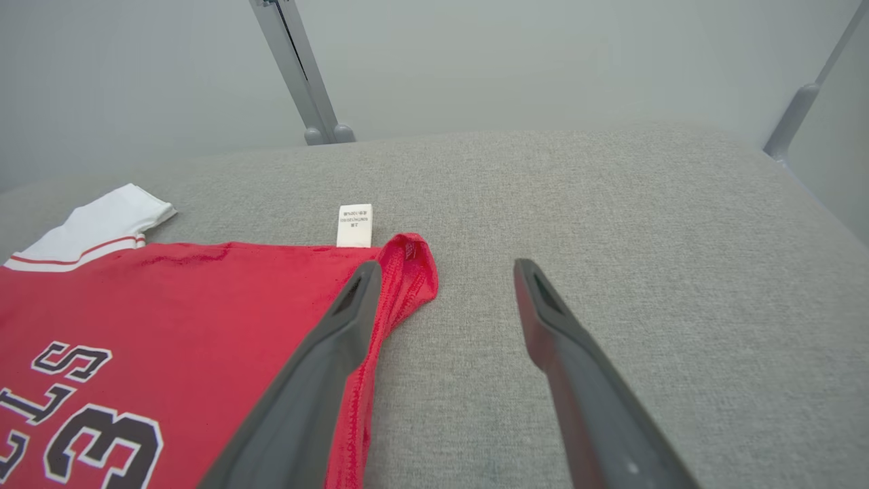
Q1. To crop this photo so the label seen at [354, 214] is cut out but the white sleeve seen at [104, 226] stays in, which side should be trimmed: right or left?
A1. right

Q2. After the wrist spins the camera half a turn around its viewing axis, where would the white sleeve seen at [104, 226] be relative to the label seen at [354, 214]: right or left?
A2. right

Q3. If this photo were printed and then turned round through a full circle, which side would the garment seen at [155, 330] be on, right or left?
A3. left

